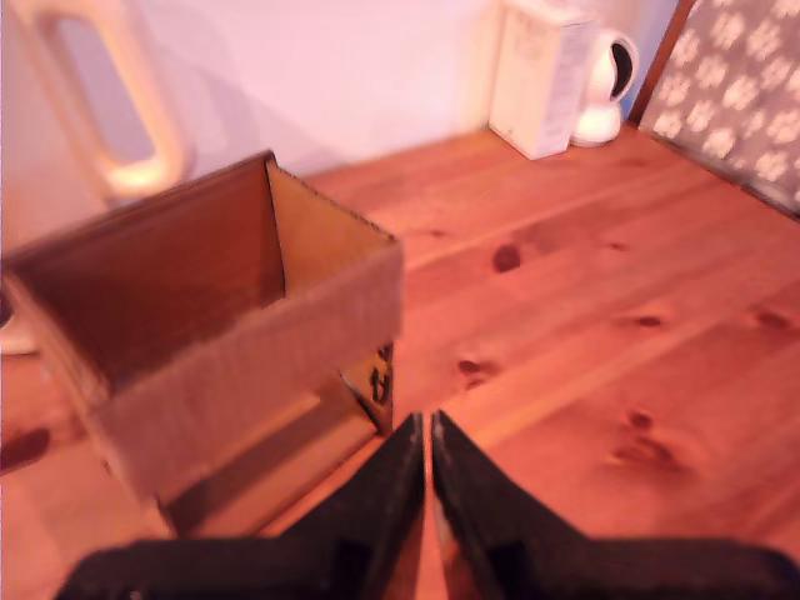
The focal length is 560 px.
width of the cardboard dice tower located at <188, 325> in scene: 15.8cm
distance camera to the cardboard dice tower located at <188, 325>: 37.0cm
